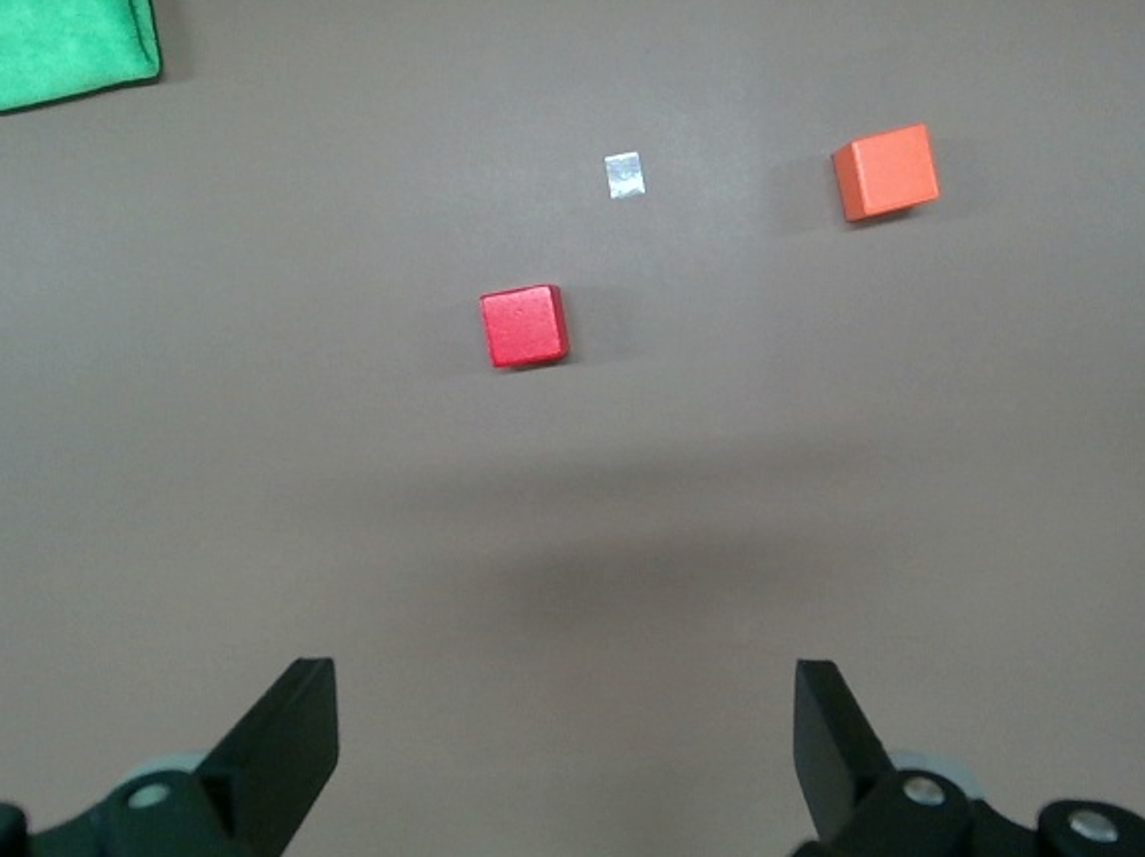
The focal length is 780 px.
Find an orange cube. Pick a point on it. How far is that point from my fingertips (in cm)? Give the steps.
Where the fingertips would meet: at (568, 678), depth ≈ 16.4 cm
Orange cube: at (884, 169), depth ≈ 50.2 cm
Ahead = object depth - fingertip depth = 50.2 - 16.4 = 33.8 cm
Right of the fingertips ≈ 18.4 cm
Down from the fingertips ≈ -20.1 cm
Total distance = √(ahead² + right² + down²) = √(33.8² + 18.4² + (-20.1)²) = 43.4 cm
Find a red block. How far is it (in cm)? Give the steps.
Position in the image: (523, 320)
Opposite edges: (486, 333), (564, 320)
Apparent size = √((564 - 486)² + (333 - 320)²) = 79 px
Actual size ≈ 5.3 cm
Distance = focal length × actual size / apparent size = 780 × 5.3 / 79 = 52.3 cm
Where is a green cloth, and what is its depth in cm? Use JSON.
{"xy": [59, 3], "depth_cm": 51.6}
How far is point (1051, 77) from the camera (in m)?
0.540
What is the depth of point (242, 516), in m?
0.586
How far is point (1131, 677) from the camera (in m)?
0.587
